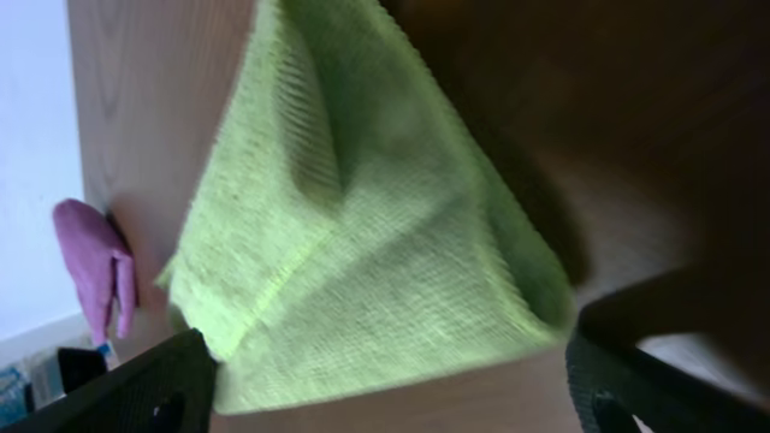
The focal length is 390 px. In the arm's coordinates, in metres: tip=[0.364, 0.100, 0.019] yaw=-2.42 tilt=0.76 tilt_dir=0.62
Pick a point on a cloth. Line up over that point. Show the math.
Cloth: pixel (365, 278)
Spot straight below the gripper: (437, 317)
Gap right in the picture ~ -0.029 m
Gap up in the picture ~ 0.000 m
Picture right, in the arm's axes = (cos(yaw), sin(yaw)) = (cos(-2.42), sin(-2.42)) = (-0.751, -0.661)
Picture up, in the arm's axes = (-sin(yaw), cos(yaw)) = (0.661, -0.751)
Move = gap right * picture right + gap up * picture up = -0.029 * (-0.751, -0.661) + 0.000 * (0.661, -0.751) = (0.022, 0.019) m
Target = tip + move = (0.364, 0.100) + (0.022, 0.019) = (0.386, 0.119) m
Length of the move = sqrt(0.022**2 + 0.019**2) = 0.029 m
Lined up already (within 0.02 m)? 0.029 >= 0.02, so no
